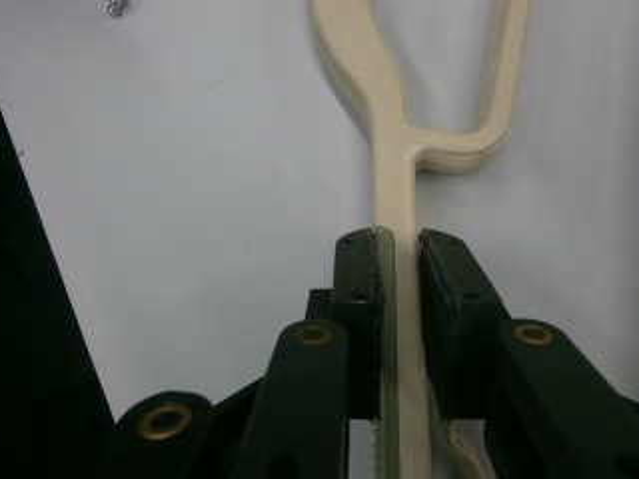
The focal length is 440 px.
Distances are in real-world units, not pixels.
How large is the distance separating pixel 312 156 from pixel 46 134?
3.69 inches

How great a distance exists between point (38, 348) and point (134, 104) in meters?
0.124

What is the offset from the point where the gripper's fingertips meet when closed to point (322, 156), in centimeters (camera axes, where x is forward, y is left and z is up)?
(2.2, 1.8, 3.2)

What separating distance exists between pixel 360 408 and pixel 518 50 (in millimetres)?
112

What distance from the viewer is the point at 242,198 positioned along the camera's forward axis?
134 mm

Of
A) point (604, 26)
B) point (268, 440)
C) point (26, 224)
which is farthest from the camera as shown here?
point (26, 224)

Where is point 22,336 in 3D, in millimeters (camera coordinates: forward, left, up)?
(205, 131, -43)

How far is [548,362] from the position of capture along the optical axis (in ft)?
0.189

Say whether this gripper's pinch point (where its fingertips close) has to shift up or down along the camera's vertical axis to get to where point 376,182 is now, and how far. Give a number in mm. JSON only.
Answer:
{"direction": "up", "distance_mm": 19}

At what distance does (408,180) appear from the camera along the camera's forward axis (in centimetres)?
9.5

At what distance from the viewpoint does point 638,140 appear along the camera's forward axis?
0.115 m

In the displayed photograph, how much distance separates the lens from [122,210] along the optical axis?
141mm

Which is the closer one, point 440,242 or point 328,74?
point 440,242

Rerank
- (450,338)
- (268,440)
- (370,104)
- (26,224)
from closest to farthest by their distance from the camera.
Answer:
(268,440) → (450,338) → (370,104) → (26,224)

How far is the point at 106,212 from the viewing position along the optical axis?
0.466ft

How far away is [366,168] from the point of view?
12.9 centimetres

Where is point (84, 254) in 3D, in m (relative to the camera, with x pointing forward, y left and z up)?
(0.139, 0.071, -0.005)

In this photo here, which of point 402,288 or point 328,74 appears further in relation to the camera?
point 328,74

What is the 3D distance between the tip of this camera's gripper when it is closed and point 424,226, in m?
0.013

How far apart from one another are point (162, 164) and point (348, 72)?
69 mm

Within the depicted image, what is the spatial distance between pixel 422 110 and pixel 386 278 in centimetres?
6.5

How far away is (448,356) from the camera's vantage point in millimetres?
71

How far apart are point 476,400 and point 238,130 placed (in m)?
0.107

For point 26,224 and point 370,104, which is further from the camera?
point 26,224

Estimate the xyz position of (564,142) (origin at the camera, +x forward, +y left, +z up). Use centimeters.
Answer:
(11.9, -7.1, 2.8)

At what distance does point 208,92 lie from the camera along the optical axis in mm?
148

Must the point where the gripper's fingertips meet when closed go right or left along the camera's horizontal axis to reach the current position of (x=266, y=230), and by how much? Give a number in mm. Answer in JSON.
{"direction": "left", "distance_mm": 34}
